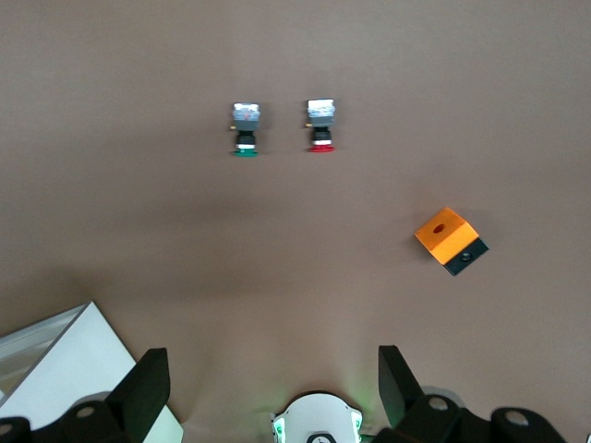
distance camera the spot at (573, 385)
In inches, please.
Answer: 30.1
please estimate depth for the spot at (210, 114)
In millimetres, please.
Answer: 535
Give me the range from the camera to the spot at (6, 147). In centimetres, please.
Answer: 54.1
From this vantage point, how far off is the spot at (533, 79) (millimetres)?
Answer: 534
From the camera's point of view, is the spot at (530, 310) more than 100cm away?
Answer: No
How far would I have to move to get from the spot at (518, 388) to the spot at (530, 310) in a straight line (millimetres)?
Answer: 201
